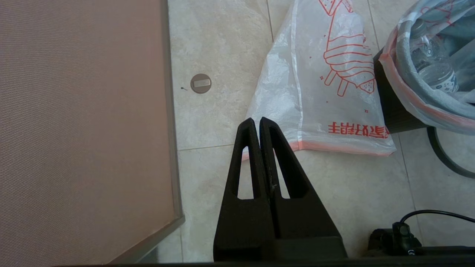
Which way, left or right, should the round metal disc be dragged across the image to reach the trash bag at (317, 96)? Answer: right
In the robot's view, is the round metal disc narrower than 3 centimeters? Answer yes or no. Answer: No
